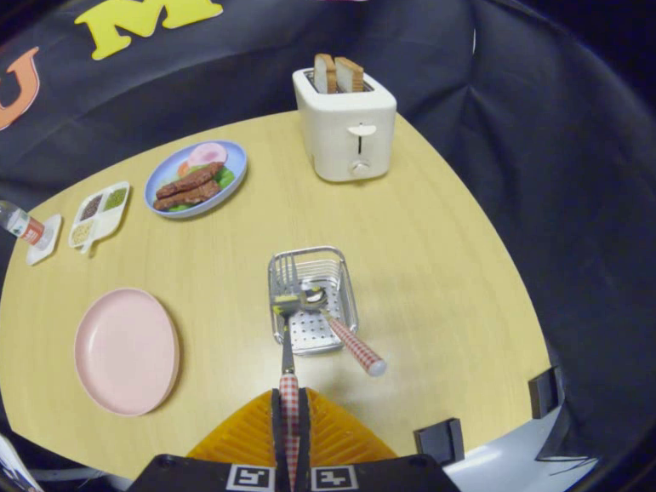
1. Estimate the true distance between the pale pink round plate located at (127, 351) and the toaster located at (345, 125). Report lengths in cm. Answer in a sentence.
The 3D distance between the pale pink round plate located at (127, 351) and the toaster located at (345, 125) comes to 47.4 cm.
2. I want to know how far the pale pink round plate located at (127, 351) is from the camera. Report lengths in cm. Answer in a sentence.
From the look of it, the pale pink round plate located at (127, 351) is 28.7 cm from the camera.
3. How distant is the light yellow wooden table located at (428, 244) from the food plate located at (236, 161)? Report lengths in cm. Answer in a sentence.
The distance from the food plate located at (236, 161) to the light yellow wooden table located at (428, 244) is 37.7 cm.
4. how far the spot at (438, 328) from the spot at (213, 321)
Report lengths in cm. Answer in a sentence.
The distance of the spot at (438, 328) from the spot at (213, 321) is about 29.6 cm.
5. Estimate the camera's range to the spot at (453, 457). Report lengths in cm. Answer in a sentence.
The camera is separated from the spot at (453, 457) by 19.6 cm.
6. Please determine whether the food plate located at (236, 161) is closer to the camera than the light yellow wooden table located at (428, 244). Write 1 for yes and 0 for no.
0
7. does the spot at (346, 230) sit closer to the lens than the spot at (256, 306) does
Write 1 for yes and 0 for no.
0
